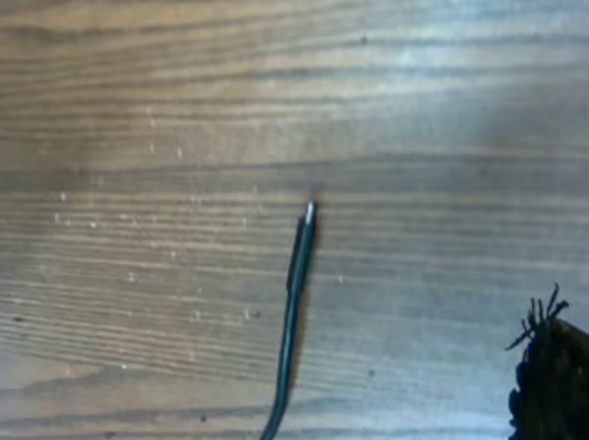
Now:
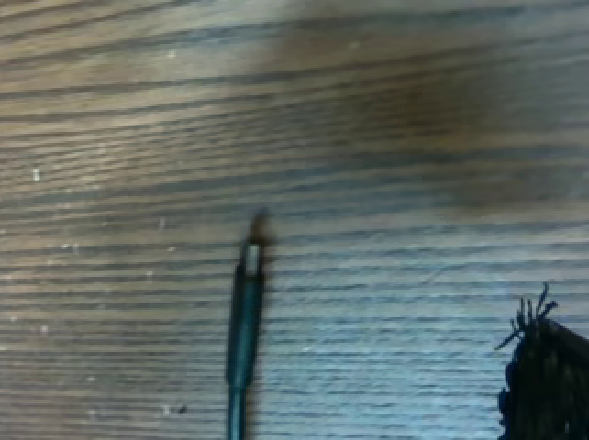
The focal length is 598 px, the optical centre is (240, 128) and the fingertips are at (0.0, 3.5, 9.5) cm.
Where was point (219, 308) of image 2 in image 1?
[286, 247]
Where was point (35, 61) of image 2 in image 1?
[186, 81]
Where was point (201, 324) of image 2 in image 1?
[273, 257]
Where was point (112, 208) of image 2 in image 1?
[225, 176]
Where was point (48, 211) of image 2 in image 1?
[184, 176]
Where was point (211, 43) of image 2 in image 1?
[295, 77]
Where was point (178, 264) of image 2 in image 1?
[263, 216]
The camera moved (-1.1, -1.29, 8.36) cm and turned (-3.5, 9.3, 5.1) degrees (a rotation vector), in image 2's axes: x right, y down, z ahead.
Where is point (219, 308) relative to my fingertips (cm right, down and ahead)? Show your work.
In image 1: (286, 247)
Lens distortion: small
Corrected for the turn = (286, 247) rotated by (3.5, -9.3, -5.1) degrees = (198, 209)
Shift in y = 209 - 308 = -99 px
Pixels from centre = 209 - 128 = 81 px
Depth = (focal length · move down - pixels from centre · move ahead) / shift = (598 · (-1.29) - 81 · 8.36) / (-99) = (-771.42 - 677.16) / (-99) = -1448.58 / (-99) = 14.6 cm
Right of the camera = (x - centre x) · depth / focal length = (219 - 240) · 14.6 / 598 = -0.5 cm
Down from the camera = (y - centre y) · depth / focal length = (308 - 128) · 14.6 / 598 = 4.4 cm
From the fingertips = (right, down, depth) - fingertips = (-0.5, 4.4, 14.6) - (0.0, 3.5, 9.5) = (-0.5, 0.9, 5.1) cm
Between the fingers? no
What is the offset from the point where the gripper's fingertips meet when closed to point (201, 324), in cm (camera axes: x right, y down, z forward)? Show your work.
In image 1: (273, 257)
Lens distortion: small
Corrected for the turn = (273, 257) rotated by (3.5, -9.3, -5.1) degrees = (186, 220)
Shift in y = 220 - 324 = -104 px
Pixels from centre = 220 - 128 = 92 px
Depth = (focal length · move down - pixels from centre · move ahead) / shift = (598 · (-1.29) - 92 · 8.36) / (-104) = (-771.42 - 769.12) / (-104) = -1540.54 / (-104) = 14.8 cm
Right of the camera = (x - centre x) · depth / focal length = (201 - 240) · 14.8 / 598 = -1.0 cm
Down from the camera = (y - centre y) · depth / focal length = (324 - 128) · 14.8 / 598 = 4.9 cm
From the fingertips = (right, down, depth) - fingertips = (-1.0, 4.9, 14.8) - (0.0, 3.5, 9.5) = (-1.0, 1.4, 5.3) cm
Between the fingers? no
